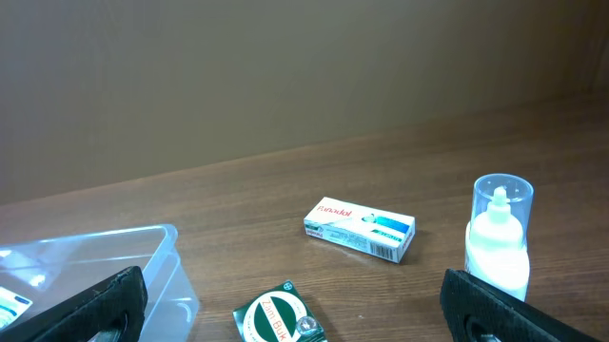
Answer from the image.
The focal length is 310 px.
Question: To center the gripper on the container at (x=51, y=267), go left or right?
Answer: That's left.

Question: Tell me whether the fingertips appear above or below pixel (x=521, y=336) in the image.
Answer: In the image, the fingertips are above pixel (x=521, y=336).

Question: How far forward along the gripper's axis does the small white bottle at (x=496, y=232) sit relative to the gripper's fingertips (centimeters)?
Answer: About 7.7 cm along the axis.

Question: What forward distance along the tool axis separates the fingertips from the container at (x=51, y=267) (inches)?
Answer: 7.8 in more.

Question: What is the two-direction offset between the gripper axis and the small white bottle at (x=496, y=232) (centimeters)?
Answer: The gripper should go 11.3 cm to the right and 3.7 cm down.

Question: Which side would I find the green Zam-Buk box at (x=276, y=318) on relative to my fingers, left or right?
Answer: Left, judging by the image.

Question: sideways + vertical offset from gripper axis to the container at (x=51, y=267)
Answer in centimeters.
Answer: Aligning the claw with the container at (x=51, y=267) in gripper coordinates takes 28.8 cm to the left and 17.6 cm down.

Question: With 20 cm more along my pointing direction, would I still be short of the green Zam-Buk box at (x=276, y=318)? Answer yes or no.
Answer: no

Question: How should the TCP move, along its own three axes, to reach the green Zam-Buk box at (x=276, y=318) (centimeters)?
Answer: The fingertips will meet the green Zam-Buk box at (x=276, y=318) after a gripper-frame move of 2.2 cm to the left, 15.3 cm down and 11.4 cm forward.

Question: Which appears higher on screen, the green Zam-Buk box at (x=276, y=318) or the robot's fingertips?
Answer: In the image, the robot's fingertips appear higher than the green Zam-Buk box at (x=276, y=318).

